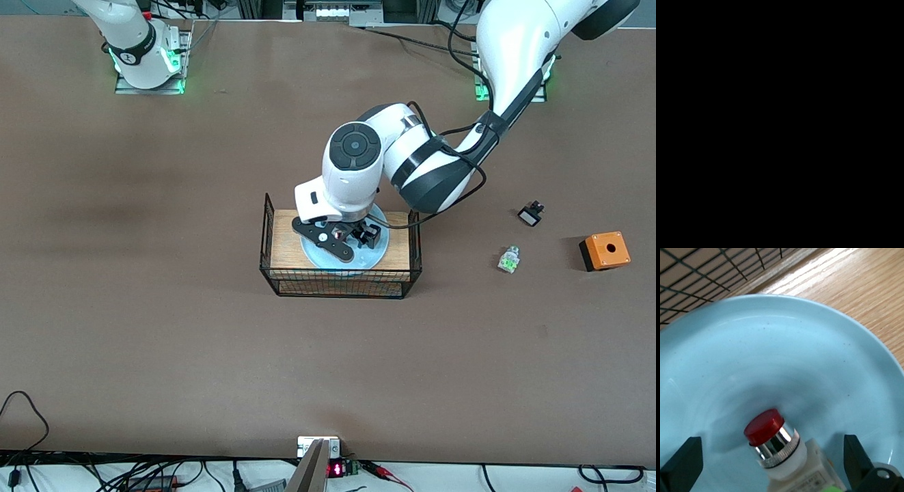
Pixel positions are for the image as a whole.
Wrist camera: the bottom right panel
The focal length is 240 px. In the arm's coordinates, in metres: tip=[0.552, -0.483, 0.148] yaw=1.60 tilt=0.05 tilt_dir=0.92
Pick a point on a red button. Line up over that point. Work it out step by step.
Red button: at (775, 443)
Spot straight below the gripper: (774, 441)
Error right in the image ≈ 0.002 m
Error up in the image ≈ 0.015 m
Image right, in the arm's axes = (cos(yaw), sin(yaw)) = (cos(1.60), sin(1.60)) = (-0.029, 1.000)
Image up, in the arm's axes = (-sin(yaw), cos(yaw)) = (-1.000, -0.029)
Move = error right × image right + error up × image up = 0.002 × (-0.029, 1.000) + 0.015 × (-1.000, -0.029) = (-0.015, 0.002) m
Goal = tip + move = (0.552, -0.483) + (-0.015, 0.002) = (0.537, -0.481) m
Distance to move = √((-0.015)² + 0.002²) = 0.015 m
Lined up before moving (within 0.02 m)? 0.015 < 0.02, so yes
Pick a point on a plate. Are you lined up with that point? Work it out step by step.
Plate: at (713, 360)
Spot straight below the gripper: (774, 441)
Error right in the image ≈ -0.036 m
Error up in the image ≈ 0.058 m
Image right, in the arm's axes = (cos(yaw), sin(yaw)) = (cos(1.60), sin(1.60)) = (-0.029, 1.000)
Image up, in the arm's axes = (-sin(yaw), cos(yaw)) = (-1.000, -0.029)
Move = error right × image right + error up × image up = -0.036 × (-0.029, 1.000) + 0.058 × (-1.000, -0.029) = (-0.057, -0.038) m
Goal = tip + move = (0.552, -0.483) + (-0.057, -0.038) = (0.495, -0.521) m
Distance to move = √((-0.057)² + (-0.038)²) = 0.069 m
Lined up (within 0.02 m)? 0.069 ≥ 0.02, so no
